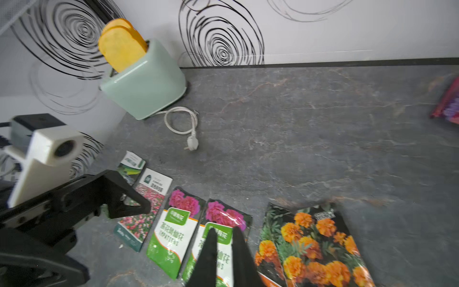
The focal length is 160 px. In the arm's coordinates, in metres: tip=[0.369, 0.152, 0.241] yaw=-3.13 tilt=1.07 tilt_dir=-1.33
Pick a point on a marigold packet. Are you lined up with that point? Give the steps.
Marigold packet: at (133, 226)
Spot straight below the gripper: (275, 245)
Error right in the picture: about -0.351 m
Error up in the picture: about 0.037 m
Picture right, in the arm's axes = (cos(yaw), sin(yaw)) = (cos(-3.13), sin(-3.13)) = (-1.000, -0.012)
Picture up, in the arm's axes = (-sin(yaw), cos(yaw)) = (0.012, -1.000)
Move = error right * picture right + error up * picture up = -0.351 * (-1.000, -0.012) + 0.037 * (0.012, -1.000) = (0.351, -0.033) m
Goal = tip + move = (0.369, 0.152) + (0.351, -0.033) = (0.720, 0.119) m
Distance to move = sqrt(0.351^2 + (-0.033)^2) = 0.353 m
Lined up (within 0.02 m)? 0.353 >= 0.02, so no
